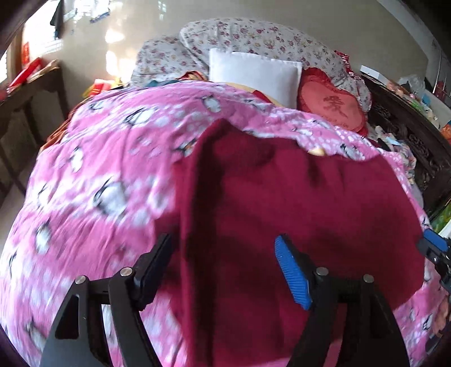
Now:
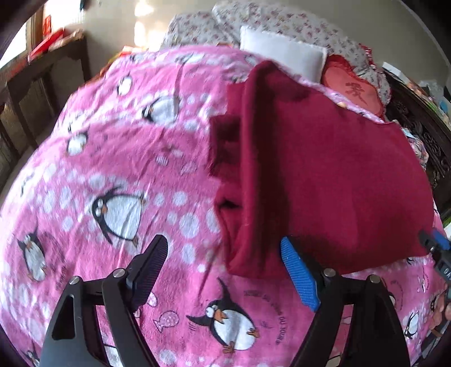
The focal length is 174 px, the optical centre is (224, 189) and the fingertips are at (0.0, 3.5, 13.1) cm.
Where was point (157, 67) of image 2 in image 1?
[106, 134]
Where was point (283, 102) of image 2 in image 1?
[238, 177]
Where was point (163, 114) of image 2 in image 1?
[113, 202]
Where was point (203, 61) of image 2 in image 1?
[152, 121]
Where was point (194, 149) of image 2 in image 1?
[146, 248]
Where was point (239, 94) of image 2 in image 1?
[184, 179]
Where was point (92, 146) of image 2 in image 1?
[55, 245]
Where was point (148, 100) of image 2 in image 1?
[97, 184]
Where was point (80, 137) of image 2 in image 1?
[44, 229]
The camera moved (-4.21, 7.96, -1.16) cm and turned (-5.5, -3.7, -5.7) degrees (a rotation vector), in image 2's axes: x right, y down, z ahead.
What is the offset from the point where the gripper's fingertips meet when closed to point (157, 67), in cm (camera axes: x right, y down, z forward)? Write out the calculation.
In image 1: (106, 134)
Lens distortion: too large to triangulate
Depth ≈ 20.9 cm
Right of the camera ≈ -10.5 cm
Down from the camera ≈ -19.2 cm
From the fingertips = (right, down, depth) - fingertips = (-10.5, -19.2, 20.9) - (0.0, 3.5, 13.1) = (-10.5, -22.7, 7.8) cm
Between the fingers? no
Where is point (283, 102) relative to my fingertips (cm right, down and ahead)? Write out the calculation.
In image 1: (238, 177)
Lens distortion: too large to triangulate
Depth ≈ 18.7 cm
Right of the camera ≈ 7.3 cm
Down from the camera ≈ -10.8 cm
From the fingertips = (right, down, depth) - fingertips = (7.3, -10.8, 18.7) - (0.0, 3.5, 13.1) = (7.3, -14.3, 5.6) cm
Between the fingers? no
